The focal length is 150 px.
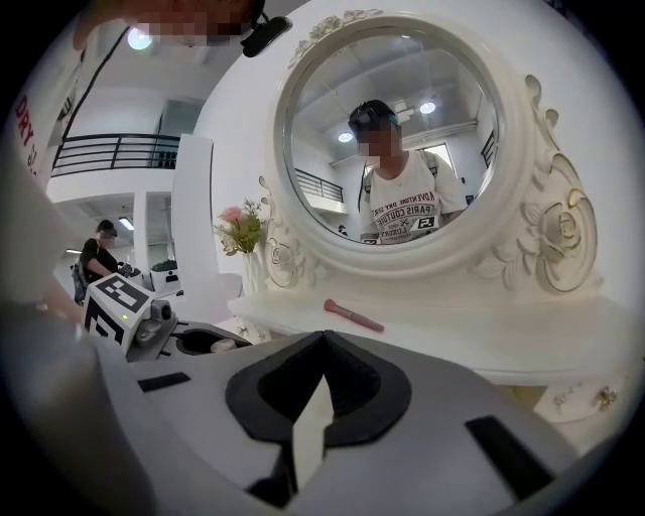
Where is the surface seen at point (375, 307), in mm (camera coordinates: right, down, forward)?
(83, 83, 231)

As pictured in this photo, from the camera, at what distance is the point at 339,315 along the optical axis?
0.749 feet

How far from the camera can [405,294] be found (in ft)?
0.695

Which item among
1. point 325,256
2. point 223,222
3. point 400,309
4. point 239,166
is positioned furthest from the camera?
point 239,166

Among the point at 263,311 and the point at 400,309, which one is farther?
the point at 263,311

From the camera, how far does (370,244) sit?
241mm

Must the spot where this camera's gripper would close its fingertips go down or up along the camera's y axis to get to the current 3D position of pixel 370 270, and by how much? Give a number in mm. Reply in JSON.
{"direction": "up", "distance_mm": 31}

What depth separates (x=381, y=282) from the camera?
23.3 centimetres

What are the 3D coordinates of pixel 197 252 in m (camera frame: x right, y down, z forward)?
(-0.849, -0.027, 0.851)

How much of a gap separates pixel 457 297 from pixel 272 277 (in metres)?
0.415

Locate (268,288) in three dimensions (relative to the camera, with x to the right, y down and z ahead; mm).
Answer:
(-170, 100, 451)

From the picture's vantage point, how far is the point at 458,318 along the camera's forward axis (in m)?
0.156

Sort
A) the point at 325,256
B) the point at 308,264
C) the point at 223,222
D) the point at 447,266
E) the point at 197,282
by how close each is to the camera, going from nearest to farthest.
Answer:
the point at 447,266 < the point at 325,256 < the point at 308,264 < the point at 223,222 < the point at 197,282

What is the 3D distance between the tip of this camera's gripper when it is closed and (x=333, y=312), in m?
0.142

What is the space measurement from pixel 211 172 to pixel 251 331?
1202mm

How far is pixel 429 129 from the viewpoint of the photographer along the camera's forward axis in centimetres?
17.1

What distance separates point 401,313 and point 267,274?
1.232 ft

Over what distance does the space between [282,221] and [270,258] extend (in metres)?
0.117

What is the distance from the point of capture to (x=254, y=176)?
0.445 meters

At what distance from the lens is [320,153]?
298 mm

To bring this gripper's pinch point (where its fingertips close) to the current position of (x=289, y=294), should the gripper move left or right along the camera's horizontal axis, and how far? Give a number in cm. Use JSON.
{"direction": "left", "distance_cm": 7.7}

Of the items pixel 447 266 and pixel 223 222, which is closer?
pixel 447 266

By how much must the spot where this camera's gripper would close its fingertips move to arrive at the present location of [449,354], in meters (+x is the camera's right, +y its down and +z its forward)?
(0.134, 0.046, 0.005)

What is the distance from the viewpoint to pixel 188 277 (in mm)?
799

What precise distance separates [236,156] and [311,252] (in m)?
0.627

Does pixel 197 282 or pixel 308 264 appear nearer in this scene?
pixel 308 264

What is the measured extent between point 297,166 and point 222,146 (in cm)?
82.9
